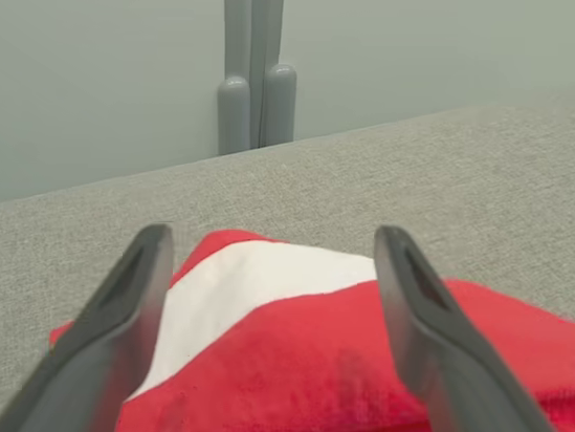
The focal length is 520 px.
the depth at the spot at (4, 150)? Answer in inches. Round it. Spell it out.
Twenty-one inches
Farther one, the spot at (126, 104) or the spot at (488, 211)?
The spot at (126, 104)
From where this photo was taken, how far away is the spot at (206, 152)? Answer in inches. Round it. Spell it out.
Twenty-five inches
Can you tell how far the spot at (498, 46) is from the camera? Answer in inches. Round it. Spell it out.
Thirty inches
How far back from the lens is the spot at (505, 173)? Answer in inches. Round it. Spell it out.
Twelve inches
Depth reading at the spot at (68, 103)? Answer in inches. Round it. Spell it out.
Twenty-one inches
